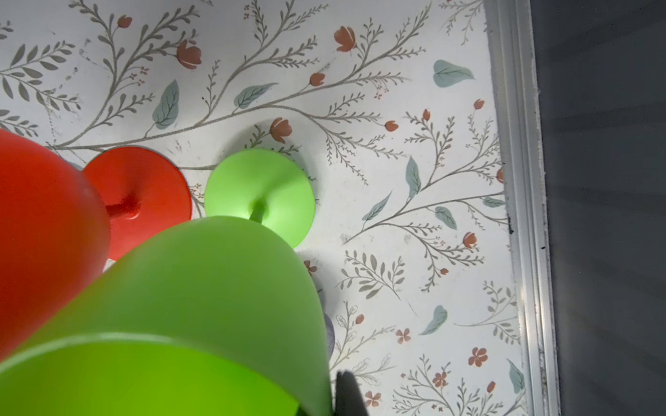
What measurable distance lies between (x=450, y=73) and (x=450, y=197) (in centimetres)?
8.6

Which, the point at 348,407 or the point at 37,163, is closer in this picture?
the point at 348,407

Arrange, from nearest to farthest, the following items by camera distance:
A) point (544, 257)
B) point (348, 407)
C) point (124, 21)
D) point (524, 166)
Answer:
point (348, 407) → point (124, 21) → point (524, 166) → point (544, 257)

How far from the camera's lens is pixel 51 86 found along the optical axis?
20.7 centimetres

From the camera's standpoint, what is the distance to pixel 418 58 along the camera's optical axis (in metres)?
0.23

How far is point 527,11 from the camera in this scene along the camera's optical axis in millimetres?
284

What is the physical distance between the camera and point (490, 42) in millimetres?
240

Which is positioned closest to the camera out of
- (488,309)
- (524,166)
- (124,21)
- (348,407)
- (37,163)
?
(348,407)

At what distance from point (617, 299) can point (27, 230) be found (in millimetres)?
357

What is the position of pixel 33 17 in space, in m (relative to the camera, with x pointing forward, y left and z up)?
(0.200, 0.186, 0.111)

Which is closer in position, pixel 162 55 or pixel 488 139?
pixel 162 55

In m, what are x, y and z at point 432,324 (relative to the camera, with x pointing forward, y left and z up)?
(0.261, -0.079, -0.088)

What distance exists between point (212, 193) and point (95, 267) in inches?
3.99

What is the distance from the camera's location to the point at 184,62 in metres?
0.21

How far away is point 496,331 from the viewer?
0.884ft

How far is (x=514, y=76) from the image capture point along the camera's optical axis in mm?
274

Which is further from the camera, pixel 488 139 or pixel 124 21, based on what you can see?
pixel 488 139

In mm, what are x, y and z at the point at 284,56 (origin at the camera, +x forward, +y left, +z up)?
(223, 34, 98)

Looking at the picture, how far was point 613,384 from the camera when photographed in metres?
0.28

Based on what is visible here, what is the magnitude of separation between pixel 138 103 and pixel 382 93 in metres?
0.17

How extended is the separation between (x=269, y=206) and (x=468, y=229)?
15.4cm

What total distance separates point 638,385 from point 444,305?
16.0 cm

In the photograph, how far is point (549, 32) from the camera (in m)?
0.27
